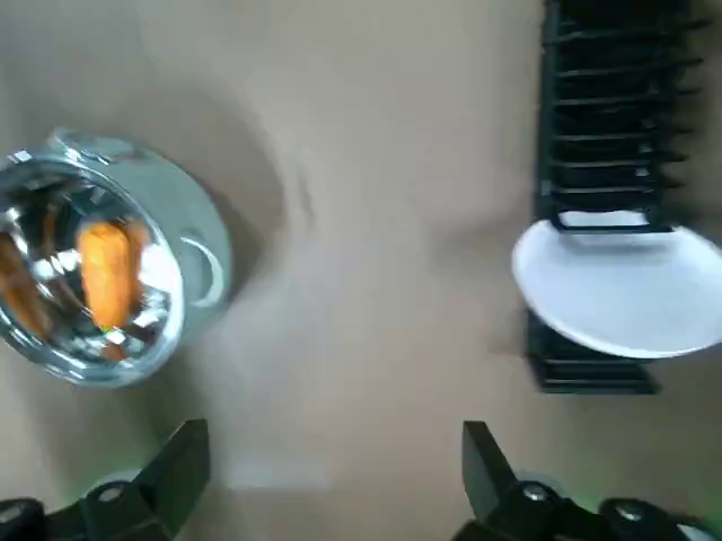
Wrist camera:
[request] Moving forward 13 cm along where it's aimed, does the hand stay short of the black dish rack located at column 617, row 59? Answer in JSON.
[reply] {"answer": true}
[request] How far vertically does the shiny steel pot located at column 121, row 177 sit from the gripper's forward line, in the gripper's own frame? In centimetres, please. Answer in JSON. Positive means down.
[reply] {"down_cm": -11.4}
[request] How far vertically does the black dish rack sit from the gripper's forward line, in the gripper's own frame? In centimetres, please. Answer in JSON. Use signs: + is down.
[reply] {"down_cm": -22.2}
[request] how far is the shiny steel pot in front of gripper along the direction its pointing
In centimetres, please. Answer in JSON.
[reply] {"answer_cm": 27.0}
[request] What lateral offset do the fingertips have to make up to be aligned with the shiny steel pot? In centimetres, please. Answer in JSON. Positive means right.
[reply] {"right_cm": -22.1}
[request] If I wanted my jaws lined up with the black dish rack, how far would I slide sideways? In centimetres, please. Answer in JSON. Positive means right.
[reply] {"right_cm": 24.3}
